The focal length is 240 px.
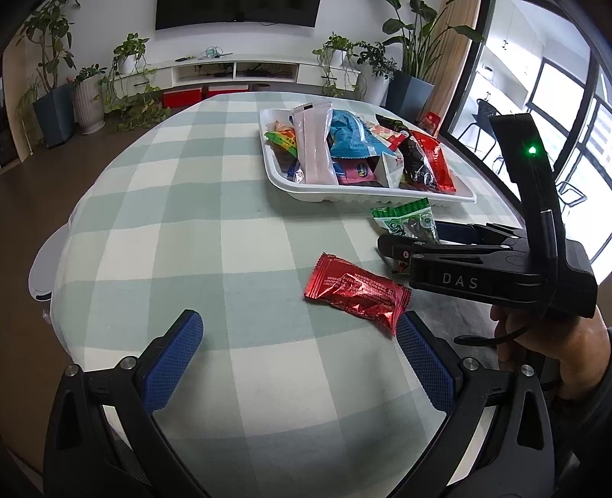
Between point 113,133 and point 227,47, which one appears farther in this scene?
point 227,47

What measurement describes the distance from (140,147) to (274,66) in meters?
1.921

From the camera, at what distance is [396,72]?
1.648m

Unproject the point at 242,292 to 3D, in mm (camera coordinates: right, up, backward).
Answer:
(-39, -32, -158)

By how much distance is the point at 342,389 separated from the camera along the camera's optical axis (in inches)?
4.94

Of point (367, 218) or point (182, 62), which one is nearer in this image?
point (367, 218)

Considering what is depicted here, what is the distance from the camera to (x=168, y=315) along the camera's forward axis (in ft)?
0.447

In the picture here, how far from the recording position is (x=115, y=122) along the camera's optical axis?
1307mm

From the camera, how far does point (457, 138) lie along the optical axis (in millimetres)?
2162

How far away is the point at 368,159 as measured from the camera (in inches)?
10.17

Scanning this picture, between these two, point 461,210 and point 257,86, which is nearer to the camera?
point 461,210

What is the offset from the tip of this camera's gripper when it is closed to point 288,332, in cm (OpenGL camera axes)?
(-0.6, -2.1, -1.5)

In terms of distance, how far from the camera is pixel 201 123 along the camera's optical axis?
32.2cm

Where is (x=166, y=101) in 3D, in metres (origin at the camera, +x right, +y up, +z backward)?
(-1.100, 1.196, -1.471)

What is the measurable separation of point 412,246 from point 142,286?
199 mm

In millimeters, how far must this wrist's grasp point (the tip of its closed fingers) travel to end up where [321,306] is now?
36

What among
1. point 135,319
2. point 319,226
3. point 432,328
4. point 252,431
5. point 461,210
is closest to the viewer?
point 252,431

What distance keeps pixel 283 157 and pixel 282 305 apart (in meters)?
0.158

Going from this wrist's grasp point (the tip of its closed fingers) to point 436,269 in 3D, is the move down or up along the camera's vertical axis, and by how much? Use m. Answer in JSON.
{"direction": "up", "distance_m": 0.021}

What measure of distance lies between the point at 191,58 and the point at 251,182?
1.981 metres

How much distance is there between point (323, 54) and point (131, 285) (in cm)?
205.3

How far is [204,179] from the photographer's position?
0.757ft

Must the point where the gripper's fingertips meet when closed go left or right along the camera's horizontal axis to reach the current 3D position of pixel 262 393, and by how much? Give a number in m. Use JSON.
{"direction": "left", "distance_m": 0.020}

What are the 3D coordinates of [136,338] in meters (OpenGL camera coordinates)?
(-0.106, -0.061, -0.120)

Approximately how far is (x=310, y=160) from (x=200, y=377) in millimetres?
207

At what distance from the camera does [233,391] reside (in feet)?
0.376

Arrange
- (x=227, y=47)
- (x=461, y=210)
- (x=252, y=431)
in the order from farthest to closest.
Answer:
(x=227, y=47) > (x=461, y=210) > (x=252, y=431)
